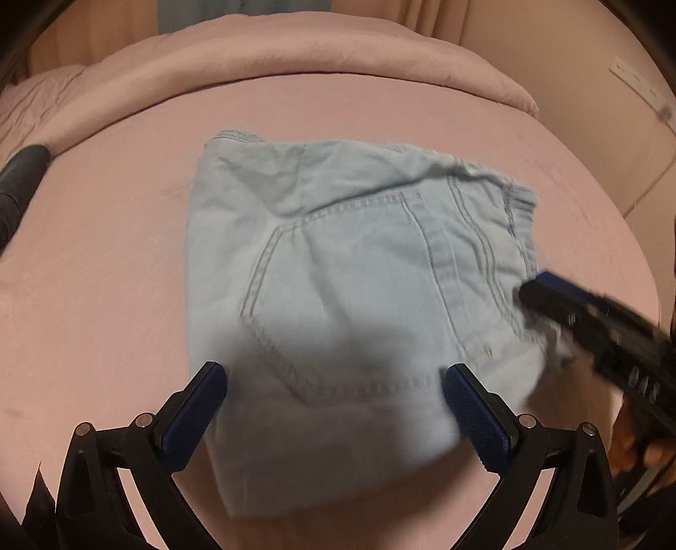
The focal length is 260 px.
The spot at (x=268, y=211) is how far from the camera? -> Around 5.2 inches.
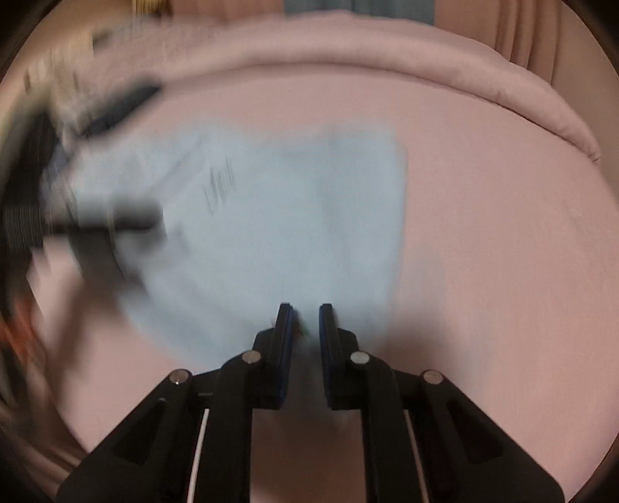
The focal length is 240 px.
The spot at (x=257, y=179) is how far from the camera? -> Around 7.3 inches.
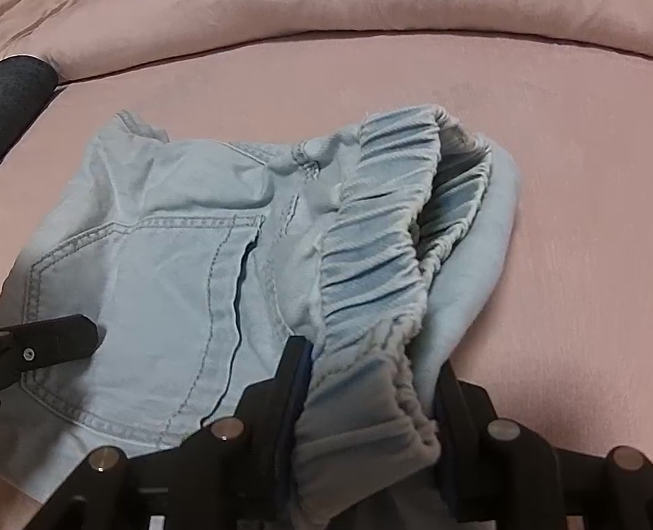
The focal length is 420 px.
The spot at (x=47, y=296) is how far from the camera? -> Around 6.3 inches.
